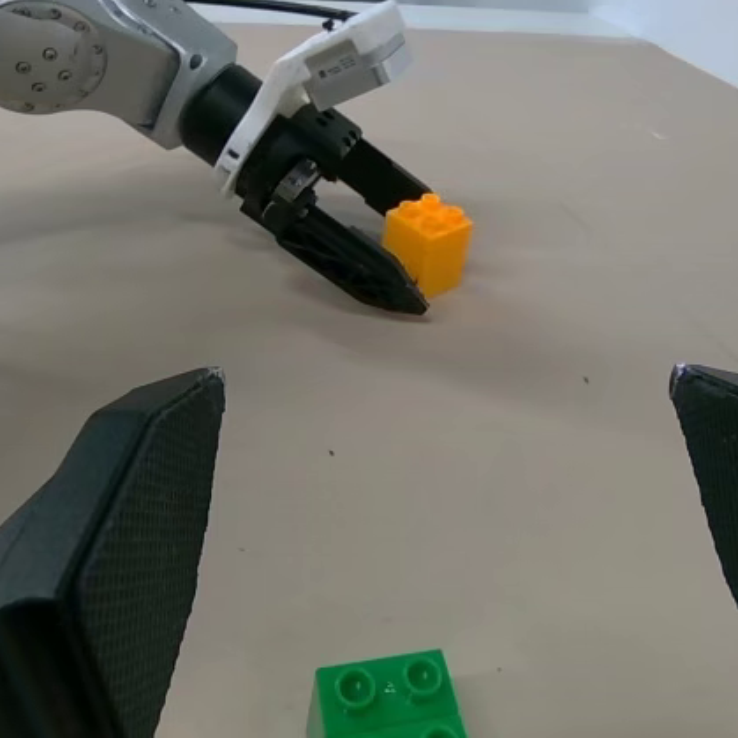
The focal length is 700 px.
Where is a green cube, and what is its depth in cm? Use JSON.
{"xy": [397, 694], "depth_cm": 16.0}
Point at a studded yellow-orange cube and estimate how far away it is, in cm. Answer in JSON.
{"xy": [428, 231], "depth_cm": 32.8}
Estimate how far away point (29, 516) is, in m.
0.064
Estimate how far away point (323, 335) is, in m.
0.310
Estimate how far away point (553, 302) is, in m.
0.360
